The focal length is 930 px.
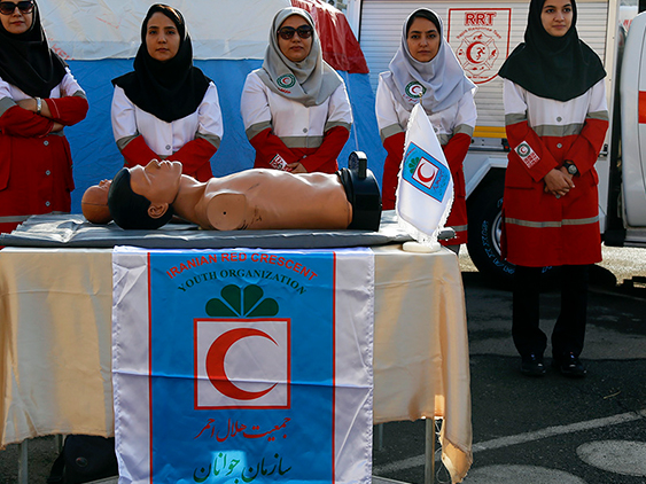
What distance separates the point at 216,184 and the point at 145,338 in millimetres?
603

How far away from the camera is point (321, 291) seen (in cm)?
309

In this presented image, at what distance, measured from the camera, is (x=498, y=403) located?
4819 mm

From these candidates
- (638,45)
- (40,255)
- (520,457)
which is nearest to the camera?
(40,255)

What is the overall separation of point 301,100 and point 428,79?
787 millimetres

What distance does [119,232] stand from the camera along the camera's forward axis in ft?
10.8

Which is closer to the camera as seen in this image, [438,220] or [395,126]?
[438,220]

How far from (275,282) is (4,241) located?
0.95m

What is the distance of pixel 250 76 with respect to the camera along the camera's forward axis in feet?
16.8

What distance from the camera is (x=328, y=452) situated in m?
3.18

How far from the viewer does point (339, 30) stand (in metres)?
6.95

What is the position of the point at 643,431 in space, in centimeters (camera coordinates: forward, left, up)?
(449, -147, -87)

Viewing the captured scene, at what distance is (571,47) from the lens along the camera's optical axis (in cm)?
500

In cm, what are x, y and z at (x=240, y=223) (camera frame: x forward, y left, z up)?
(322, 29, 7)

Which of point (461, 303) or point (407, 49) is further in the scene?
point (407, 49)

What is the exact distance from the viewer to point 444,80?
211 inches

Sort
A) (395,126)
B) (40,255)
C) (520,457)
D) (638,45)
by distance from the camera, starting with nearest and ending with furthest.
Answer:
(40,255), (520,457), (395,126), (638,45)

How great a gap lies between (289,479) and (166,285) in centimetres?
78

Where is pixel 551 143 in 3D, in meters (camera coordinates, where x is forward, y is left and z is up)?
(5.02, -1.20, 0.52)

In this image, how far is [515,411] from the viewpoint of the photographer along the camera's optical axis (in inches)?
185

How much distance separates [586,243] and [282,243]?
2460 millimetres

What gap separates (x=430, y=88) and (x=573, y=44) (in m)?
0.79

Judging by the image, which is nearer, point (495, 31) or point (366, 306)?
point (366, 306)
